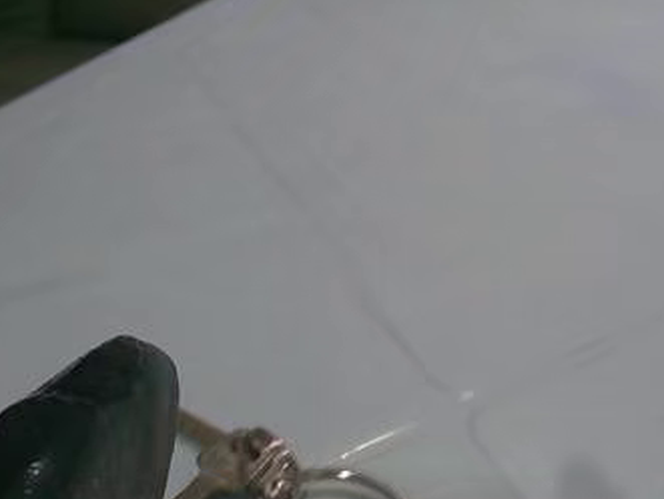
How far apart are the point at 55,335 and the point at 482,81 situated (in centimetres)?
28.6

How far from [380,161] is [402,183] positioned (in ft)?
0.077

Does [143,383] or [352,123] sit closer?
[143,383]

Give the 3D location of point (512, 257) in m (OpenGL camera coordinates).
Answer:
(0.062, -0.003, -0.278)

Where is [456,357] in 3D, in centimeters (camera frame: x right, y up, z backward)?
(3.5, -3.1, -22.8)

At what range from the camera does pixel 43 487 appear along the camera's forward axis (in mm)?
66

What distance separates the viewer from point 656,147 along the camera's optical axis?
0.366 meters

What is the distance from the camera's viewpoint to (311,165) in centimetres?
34.2

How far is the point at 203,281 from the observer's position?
26.1 cm

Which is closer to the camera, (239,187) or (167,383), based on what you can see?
(167,383)

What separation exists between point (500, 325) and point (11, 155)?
22.1 cm

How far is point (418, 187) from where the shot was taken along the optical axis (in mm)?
325

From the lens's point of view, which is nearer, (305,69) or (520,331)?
(520,331)

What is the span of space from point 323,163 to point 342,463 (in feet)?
0.583

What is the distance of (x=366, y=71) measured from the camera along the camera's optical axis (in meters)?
0.452

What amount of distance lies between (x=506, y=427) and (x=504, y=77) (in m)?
0.287

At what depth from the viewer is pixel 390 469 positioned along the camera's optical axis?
18.8 cm

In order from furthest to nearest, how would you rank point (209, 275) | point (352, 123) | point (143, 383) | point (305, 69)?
point (305, 69) → point (352, 123) → point (209, 275) → point (143, 383)

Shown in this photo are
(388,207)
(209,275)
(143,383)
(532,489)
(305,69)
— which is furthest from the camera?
(305,69)

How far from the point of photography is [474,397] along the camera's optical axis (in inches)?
8.33

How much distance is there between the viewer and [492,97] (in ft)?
1.376

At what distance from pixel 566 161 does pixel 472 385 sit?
0.166 meters

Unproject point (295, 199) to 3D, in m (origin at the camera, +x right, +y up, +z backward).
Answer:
(-0.014, 0.019, -0.314)
